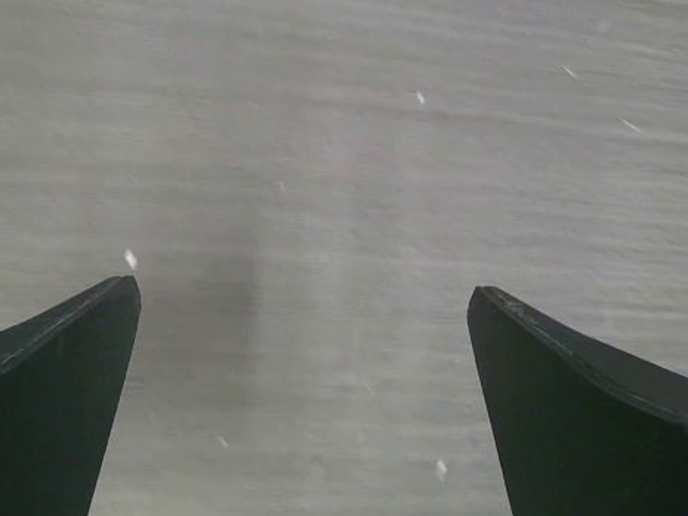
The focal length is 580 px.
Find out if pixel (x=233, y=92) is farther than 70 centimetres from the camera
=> no
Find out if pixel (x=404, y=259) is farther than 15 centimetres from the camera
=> yes
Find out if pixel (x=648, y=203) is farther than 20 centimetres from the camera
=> yes
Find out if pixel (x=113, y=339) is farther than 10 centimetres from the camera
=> yes
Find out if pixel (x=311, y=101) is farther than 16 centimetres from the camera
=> yes
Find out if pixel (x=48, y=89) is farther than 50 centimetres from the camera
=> no
